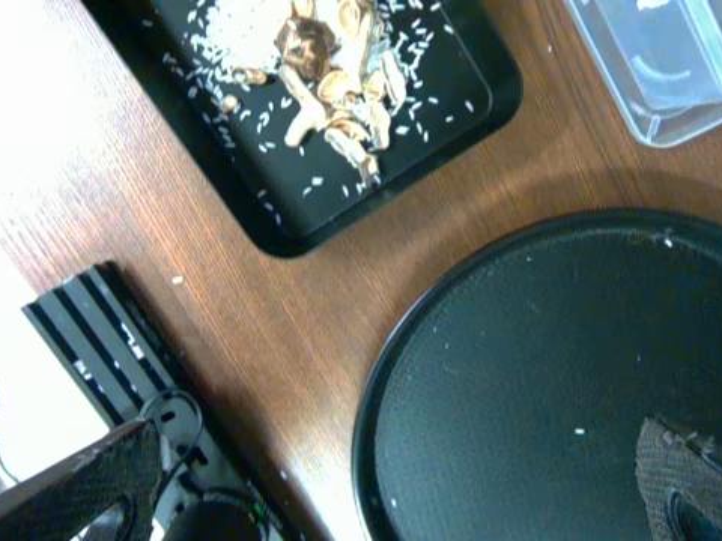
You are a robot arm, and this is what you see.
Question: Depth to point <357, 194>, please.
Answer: 33.1 cm

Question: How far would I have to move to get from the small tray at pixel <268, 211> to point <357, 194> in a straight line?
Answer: 6.1 cm

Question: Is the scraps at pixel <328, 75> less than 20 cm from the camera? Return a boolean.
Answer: false

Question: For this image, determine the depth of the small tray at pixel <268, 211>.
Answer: 33.7 cm

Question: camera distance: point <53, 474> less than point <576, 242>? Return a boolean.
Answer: true

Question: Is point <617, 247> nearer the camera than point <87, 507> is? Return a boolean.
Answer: false

